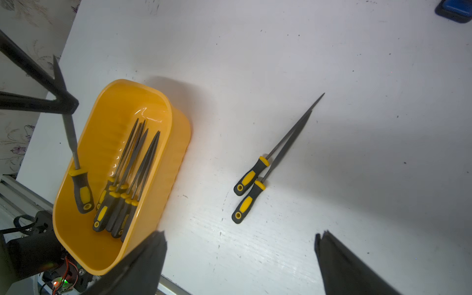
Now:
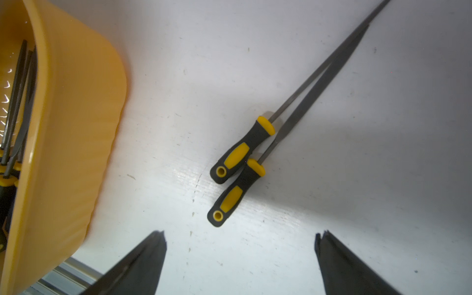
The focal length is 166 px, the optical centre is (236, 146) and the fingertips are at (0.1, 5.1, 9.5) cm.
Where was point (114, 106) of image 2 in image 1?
[180, 155]
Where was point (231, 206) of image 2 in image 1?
[246, 208]
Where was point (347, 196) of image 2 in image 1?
[316, 202]
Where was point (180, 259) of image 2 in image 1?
[212, 255]
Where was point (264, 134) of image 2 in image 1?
[263, 166]
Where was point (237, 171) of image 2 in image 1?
[249, 188]
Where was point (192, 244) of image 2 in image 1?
[221, 242]
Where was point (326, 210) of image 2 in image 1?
[305, 212]
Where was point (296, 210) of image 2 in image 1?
[286, 212]
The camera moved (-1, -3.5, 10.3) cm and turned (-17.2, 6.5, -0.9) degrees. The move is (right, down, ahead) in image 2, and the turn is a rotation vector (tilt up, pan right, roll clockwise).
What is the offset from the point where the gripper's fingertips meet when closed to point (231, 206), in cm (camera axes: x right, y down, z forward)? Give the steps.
Match in image 1: (246, 208)
Lens distortion: small
Corrected for the turn = (246, 208) rotated by (17.2, -6.5, 0.9) degrees = (226, 155)
Disparity in y = 155 - 206 = -51 px
Pixels from centre = 155 - 146 = 9 px
Depth = (focal length * move down - pixels from centre * move ahead) / disparity = (166 * (-3.5) - 9 * 10.3) / (-51) = (-581 - 92.7) / (-51) = -673.7 / (-51) = 13.2 cm
Right of the camera ≈ -0.4 cm
Down from the camera ≈ 4.5 cm
Offset = (right, down, depth) - fingertips = (-0.4, 4.5, 13.2) - (0.1, 5.1, 9.5) = (-0.5, -0.6, 3.7) cm
Between the fingers? no
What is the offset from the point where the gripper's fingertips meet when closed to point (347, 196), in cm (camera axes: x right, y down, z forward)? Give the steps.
Match in image 1: (316, 202)
Lens distortion: small
Corrected for the turn = (316, 202) rotated by (17.2, -6.5, 0.9) degrees = (290, 150)
Disparity in x = 290 - 347 = -57 px
Pixels from centre = 290 - 236 = 54 px
Depth = (focal length * move right - pixels from centre * move ahead) / disparity = (166 * (-1) - 54 * 10.3) / (-57) = (-166 - 556.2) / (-57) = -722.2 / (-57) = 12.7 cm
Right of the camera ≈ 8.5 cm
Down from the camera ≈ 3.6 cm
Offset = (right, down, depth) - fingertips = (8.5, 3.6, 12.7) - (0.1, 5.1, 9.5) = (8.4, -1.5, 3.2) cm
Between the fingers? no
